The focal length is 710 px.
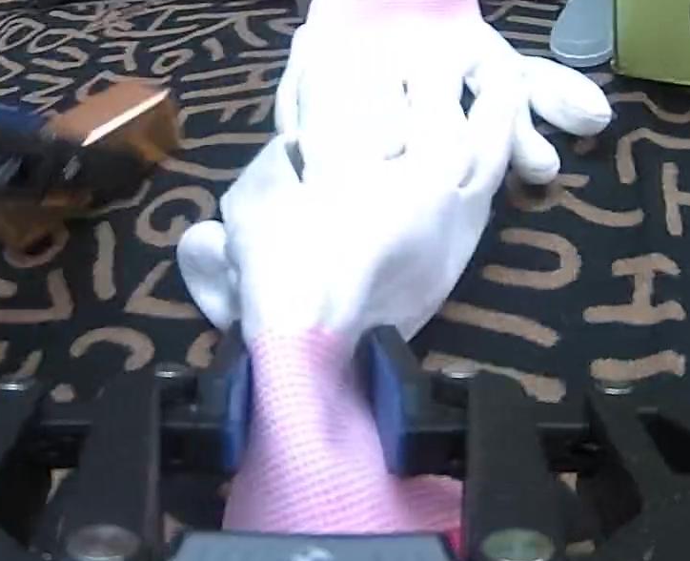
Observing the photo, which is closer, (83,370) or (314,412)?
(314,412)

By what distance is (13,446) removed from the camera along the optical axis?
0.249 ft

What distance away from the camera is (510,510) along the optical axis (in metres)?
0.07

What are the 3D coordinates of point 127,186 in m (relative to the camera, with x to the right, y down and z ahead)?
(-0.081, -0.034, 0.255)

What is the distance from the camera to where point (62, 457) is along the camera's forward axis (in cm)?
8.8

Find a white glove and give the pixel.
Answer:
(383, 190)

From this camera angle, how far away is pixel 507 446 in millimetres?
82

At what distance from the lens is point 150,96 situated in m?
0.26

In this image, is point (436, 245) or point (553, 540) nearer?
point (553, 540)

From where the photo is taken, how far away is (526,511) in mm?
69

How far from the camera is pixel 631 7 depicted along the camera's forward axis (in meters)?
0.22

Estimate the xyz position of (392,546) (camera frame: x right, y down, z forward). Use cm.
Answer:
(0.5, 2.6, 6.5)

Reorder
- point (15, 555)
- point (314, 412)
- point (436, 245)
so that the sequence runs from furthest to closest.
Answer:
point (436, 245) > point (314, 412) > point (15, 555)

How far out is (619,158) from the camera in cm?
21.7

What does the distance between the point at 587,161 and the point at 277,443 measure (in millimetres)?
151

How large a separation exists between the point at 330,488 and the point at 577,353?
8.5cm

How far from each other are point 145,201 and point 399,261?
127 millimetres

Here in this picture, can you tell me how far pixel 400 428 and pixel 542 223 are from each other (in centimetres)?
12.3
